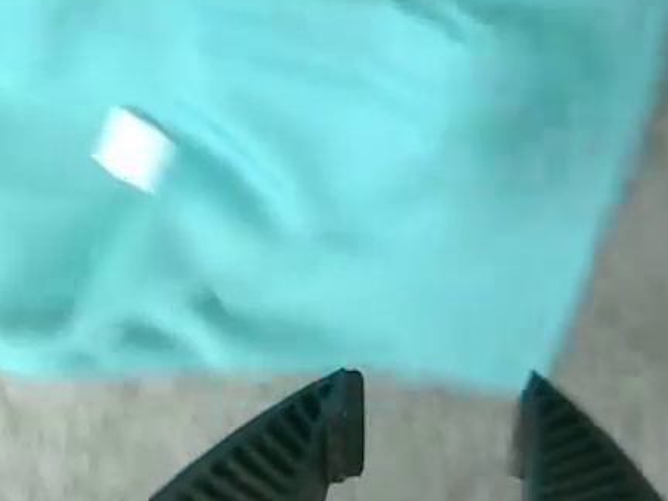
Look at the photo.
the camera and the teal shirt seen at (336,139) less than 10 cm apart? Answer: Nope.
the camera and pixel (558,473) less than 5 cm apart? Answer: Nope.
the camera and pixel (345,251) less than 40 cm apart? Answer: Yep.
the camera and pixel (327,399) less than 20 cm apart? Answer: Yep.
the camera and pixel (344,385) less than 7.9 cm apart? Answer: Nope.
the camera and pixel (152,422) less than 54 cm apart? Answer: Yep.
